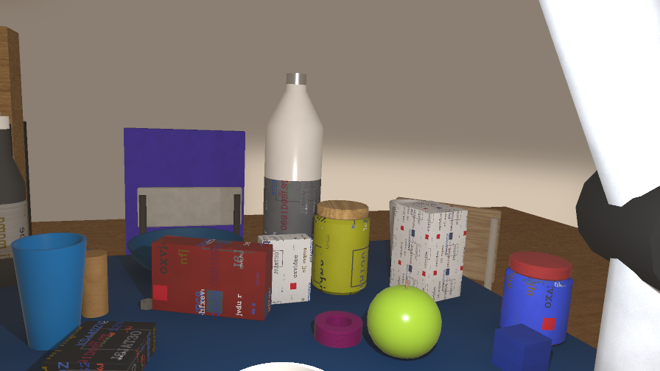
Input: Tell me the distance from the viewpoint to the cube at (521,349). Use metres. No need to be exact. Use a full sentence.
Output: The cube at (521,349) lies at roughly 0.47 m from the camera.
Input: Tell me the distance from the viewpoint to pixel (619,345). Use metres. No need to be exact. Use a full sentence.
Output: Pixel (619,345) lies at roughly 0.36 m from the camera.
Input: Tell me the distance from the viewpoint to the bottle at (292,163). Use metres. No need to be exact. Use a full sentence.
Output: The bottle at (292,163) lies at roughly 0.69 m from the camera.
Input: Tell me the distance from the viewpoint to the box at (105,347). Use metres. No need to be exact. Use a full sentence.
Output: The box at (105,347) lies at roughly 0.44 m from the camera.
